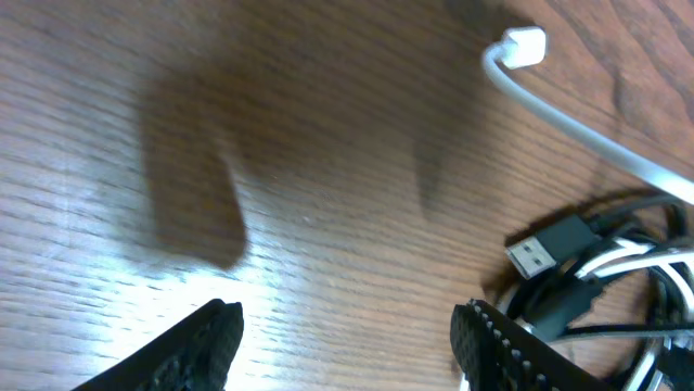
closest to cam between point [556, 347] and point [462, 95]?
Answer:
point [462, 95]
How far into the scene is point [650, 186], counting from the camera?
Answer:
15.9cm
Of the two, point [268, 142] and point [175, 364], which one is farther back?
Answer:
point [268, 142]
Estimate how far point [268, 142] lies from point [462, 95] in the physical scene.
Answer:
6.4cm
